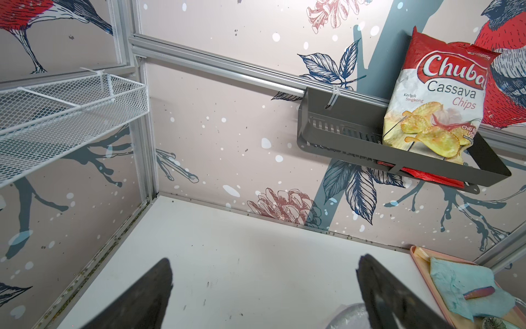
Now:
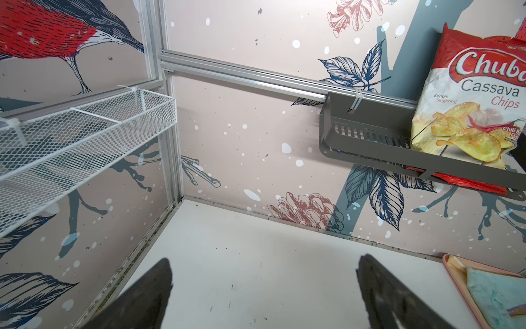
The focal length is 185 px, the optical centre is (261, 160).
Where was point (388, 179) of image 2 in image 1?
[362, 175]
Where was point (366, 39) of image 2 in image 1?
[343, 37]
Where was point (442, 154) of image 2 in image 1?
[410, 149]
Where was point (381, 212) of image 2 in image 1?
[356, 207]
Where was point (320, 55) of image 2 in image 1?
[300, 50]
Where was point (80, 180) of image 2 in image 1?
[28, 168]
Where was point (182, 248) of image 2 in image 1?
[155, 246]
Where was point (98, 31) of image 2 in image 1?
[55, 5]
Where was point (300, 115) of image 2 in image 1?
[280, 110]
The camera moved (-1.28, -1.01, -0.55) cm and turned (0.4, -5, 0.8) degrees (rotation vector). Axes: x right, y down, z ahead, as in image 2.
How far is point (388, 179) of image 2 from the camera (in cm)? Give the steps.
Match in image 1: (362, 175)
Lens distortion: small
Corrected for the turn = (362, 175) rotated by (-0.4, 5, -0.8) degrees = (384, 176)
Disparity in x = 384 − 388 = -4 px, too small to triangulate
Depth by eye ≈ 54.4 cm
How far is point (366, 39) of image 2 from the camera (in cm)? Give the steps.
Match in image 1: (343, 37)
Lens distortion: small, but non-square pixels can throw off triangulation
Depth by eye ≈ 39.7 cm
